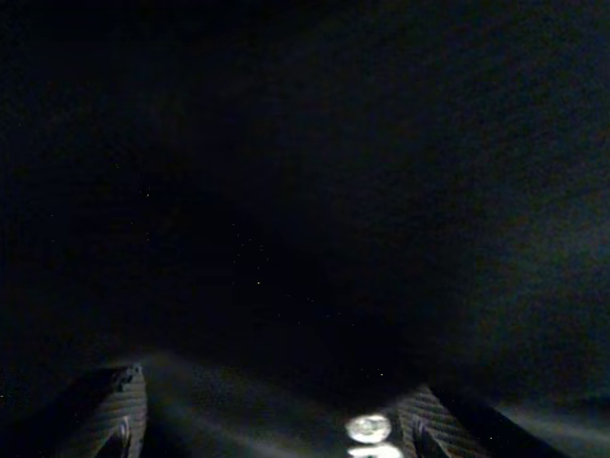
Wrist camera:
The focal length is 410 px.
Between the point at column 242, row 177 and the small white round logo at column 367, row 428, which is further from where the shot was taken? The small white round logo at column 367, row 428.
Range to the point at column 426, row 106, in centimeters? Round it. 8 cm.
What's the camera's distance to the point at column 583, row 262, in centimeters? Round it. 9 cm.
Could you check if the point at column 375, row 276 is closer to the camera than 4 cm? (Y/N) N.
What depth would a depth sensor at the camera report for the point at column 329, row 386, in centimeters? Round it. 10 cm.
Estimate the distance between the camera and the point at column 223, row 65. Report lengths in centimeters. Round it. 7 cm.
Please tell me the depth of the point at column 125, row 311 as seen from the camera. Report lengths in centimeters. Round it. 9 cm.
